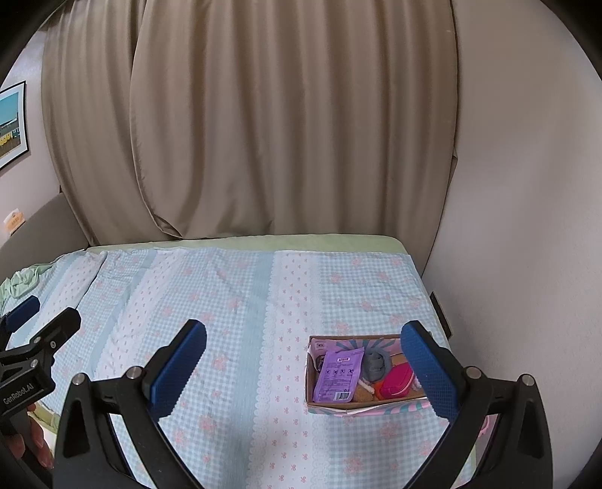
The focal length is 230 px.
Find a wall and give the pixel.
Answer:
[527, 226]

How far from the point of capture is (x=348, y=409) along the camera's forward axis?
1.264ft

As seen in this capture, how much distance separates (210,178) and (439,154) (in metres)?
0.92

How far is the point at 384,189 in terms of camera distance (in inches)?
36.51

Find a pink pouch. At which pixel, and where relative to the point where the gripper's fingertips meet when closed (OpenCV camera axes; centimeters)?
[397,382], offset (21.6, 24.7, 29.9)

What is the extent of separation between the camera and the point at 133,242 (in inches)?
40.42

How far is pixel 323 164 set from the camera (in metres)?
0.85

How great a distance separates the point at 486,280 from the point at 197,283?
3.331 feet

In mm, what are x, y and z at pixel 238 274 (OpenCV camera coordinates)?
(-227, 65, 818)

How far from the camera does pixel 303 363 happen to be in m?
0.56

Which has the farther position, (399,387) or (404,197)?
(404,197)

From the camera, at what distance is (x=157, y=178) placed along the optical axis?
0.80m

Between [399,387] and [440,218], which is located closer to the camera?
[399,387]

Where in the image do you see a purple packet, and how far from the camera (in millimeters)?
(339, 372), 468 millimeters

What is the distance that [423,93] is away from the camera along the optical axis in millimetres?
584

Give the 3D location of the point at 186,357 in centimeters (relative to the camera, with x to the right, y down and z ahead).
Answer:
(-4.9, 4.3, 8.3)

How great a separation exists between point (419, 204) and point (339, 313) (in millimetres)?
587

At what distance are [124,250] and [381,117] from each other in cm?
133.0

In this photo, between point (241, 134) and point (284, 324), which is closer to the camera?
point (284, 324)

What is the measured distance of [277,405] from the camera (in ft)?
1.53

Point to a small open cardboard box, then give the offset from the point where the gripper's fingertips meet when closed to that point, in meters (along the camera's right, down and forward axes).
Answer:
(331, 407), offset (0.062, 0.270, 0.262)
